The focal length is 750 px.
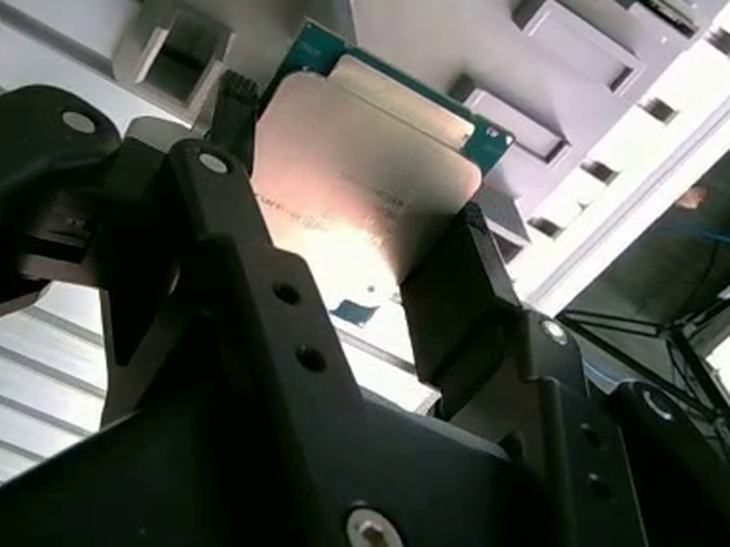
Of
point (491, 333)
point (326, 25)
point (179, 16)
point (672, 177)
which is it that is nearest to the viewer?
point (491, 333)

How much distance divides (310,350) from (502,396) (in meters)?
0.041

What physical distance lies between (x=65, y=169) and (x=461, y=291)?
2.90 inches

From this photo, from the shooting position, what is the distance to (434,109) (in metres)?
0.145

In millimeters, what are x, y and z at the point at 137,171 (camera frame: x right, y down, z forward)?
(-34, -15, 108)

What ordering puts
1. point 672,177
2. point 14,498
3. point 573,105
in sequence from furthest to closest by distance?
point 672,177 > point 573,105 > point 14,498

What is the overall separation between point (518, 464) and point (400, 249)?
62mm

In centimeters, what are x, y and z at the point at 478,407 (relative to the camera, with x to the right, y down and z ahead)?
(1.7, 2.1, 12.0)

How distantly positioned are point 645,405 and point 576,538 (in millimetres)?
42

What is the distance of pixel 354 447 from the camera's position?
7.4 centimetres

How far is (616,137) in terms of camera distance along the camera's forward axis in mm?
381

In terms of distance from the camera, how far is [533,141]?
0.359m

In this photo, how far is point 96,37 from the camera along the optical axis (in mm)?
326

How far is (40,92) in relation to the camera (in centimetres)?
10.4

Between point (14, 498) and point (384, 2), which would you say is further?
point (384, 2)

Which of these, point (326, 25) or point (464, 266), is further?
point (326, 25)

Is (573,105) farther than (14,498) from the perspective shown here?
Yes

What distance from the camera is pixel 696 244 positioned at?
4.896ft

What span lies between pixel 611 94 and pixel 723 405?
107.2 cm

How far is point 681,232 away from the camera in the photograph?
1.476 metres

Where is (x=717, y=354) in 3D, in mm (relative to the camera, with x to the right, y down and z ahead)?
(636, 144, 1457)

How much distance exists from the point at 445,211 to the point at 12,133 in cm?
8.3

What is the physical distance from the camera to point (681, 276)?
1533mm
